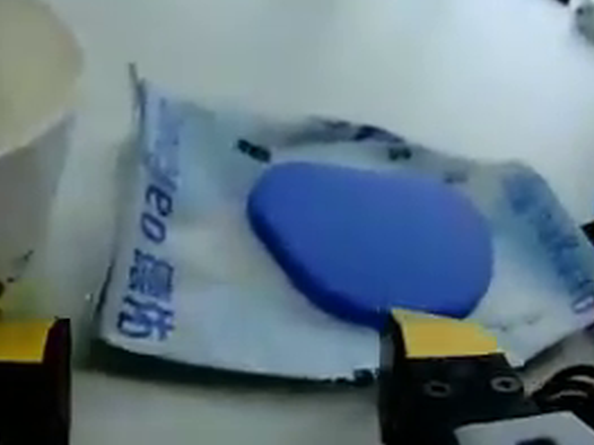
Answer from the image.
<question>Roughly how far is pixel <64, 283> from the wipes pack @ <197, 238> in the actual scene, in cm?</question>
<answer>4.5 centimeters</answer>
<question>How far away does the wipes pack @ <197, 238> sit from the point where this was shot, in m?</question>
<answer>0.154 meters</answer>
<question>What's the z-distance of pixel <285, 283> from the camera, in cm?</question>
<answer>15.7 centimeters</answer>
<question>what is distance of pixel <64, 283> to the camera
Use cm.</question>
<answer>13.4 centimeters</answer>
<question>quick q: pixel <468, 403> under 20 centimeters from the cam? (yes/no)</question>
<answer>yes</answer>
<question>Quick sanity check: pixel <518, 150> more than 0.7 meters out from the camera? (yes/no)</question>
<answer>no</answer>
